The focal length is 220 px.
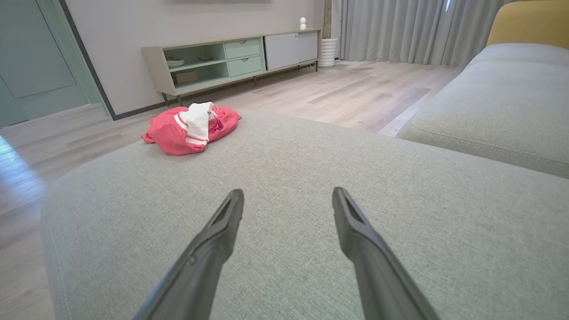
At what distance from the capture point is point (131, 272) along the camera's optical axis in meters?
0.206

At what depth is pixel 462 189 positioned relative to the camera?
23.7 centimetres

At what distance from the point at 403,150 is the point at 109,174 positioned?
476mm

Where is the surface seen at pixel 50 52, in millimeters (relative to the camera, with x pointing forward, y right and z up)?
(1938, -2229, 1189)

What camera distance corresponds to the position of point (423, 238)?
7.40 inches

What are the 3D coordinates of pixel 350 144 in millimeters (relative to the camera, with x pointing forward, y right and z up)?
(355, 106, 54)

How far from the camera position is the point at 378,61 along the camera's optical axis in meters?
3.306

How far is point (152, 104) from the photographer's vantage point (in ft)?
6.517

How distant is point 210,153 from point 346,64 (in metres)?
3.483

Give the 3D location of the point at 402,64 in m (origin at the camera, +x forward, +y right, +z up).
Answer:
(2.983, 1.632, 1.571)

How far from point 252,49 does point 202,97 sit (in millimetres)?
684

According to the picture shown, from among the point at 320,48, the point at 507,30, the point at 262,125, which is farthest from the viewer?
the point at 320,48

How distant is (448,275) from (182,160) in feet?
1.189

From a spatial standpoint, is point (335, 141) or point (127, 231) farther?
point (335, 141)

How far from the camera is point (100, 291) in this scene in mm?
198

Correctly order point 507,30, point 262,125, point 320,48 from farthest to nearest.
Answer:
point 320,48
point 507,30
point 262,125

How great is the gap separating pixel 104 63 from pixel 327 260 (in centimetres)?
225.2

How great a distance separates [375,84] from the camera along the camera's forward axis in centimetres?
219.7

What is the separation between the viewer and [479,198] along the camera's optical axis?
0.222m

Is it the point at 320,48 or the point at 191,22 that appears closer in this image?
the point at 191,22

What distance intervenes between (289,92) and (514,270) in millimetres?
2194

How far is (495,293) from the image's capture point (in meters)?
0.145

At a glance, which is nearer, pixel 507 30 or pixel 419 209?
pixel 419 209
